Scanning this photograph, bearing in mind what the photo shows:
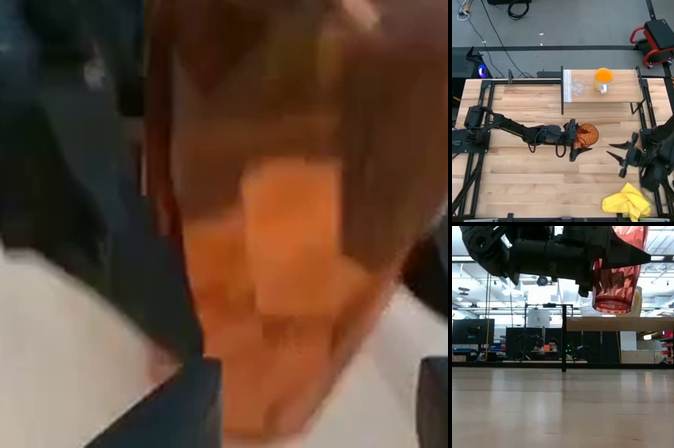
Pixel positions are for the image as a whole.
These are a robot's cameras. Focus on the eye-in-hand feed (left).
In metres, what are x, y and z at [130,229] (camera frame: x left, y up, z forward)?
(0.023, -0.001, 0.200)

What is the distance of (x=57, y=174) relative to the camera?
21.1 cm

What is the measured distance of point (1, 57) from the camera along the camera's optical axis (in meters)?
0.206

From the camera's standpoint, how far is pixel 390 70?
0.137 m

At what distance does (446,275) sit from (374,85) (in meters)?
0.087

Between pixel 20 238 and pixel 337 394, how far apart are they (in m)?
0.242

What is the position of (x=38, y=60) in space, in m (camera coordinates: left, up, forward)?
(0.047, 0.042, 0.210)

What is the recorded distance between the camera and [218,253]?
0.166 meters

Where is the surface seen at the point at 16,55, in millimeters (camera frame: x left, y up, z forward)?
(52, 42, 207)

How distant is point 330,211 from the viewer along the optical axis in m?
0.155

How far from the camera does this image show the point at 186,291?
0.591ft

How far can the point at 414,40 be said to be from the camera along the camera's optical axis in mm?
136

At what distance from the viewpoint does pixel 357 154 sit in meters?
0.147

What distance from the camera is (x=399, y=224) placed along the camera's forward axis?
0.520 feet
